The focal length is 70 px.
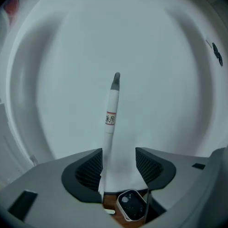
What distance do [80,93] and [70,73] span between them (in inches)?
2.56

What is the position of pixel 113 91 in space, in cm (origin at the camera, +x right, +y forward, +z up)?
(-0.2, 17.1, 5.8)

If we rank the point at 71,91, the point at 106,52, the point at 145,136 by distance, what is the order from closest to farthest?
the point at 106,52 < the point at 71,91 < the point at 145,136

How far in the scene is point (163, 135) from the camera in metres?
0.212

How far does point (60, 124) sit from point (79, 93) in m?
0.127

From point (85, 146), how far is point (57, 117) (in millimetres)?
135

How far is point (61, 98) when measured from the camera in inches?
7.11

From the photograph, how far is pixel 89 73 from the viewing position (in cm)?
16.3

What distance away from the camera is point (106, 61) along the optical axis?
0.154 m

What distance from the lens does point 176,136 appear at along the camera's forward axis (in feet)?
0.708

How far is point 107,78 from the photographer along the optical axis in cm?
16.9

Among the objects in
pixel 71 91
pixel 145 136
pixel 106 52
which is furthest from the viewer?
pixel 145 136

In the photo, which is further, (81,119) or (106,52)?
(81,119)

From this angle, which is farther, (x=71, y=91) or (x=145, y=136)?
(x=145, y=136)

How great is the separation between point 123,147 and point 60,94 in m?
0.255

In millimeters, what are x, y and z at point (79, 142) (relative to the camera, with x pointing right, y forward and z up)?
(-118, 217, -95)

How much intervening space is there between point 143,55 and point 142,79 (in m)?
0.070

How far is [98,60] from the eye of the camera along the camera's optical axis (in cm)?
15.3

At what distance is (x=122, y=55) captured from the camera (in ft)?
0.490

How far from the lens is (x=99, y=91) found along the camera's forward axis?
7.02 inches

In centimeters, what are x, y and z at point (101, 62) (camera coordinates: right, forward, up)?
(-3.5, 15.4, 13.4)

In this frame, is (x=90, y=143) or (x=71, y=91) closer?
(x=71, y=91)

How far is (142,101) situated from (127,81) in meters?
0.071
